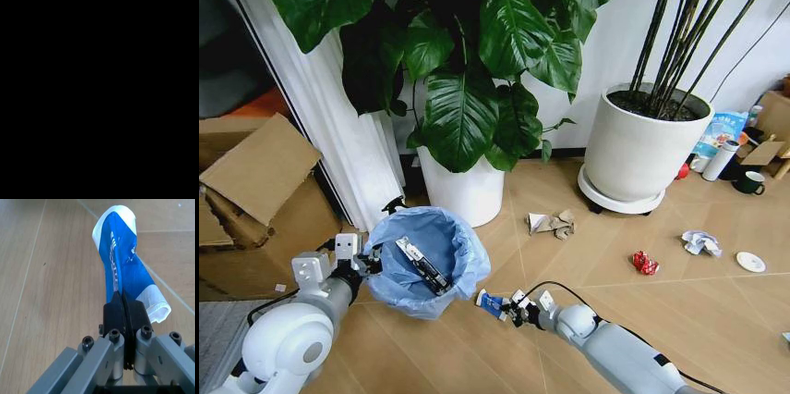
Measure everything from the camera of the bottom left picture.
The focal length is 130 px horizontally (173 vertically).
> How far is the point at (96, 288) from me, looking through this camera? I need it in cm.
Around 19.5 centimetres.
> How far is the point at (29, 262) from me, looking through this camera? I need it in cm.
Around 23.0 centimetres.
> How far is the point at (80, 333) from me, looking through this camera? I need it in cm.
Around 17.8 centimetres.
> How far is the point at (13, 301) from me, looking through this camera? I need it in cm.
Around 21.0 centimetres.
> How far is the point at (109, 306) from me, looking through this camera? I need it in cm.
Around 11.1 centimetres.
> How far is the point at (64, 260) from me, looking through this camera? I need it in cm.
Around 22.1 centimetres.
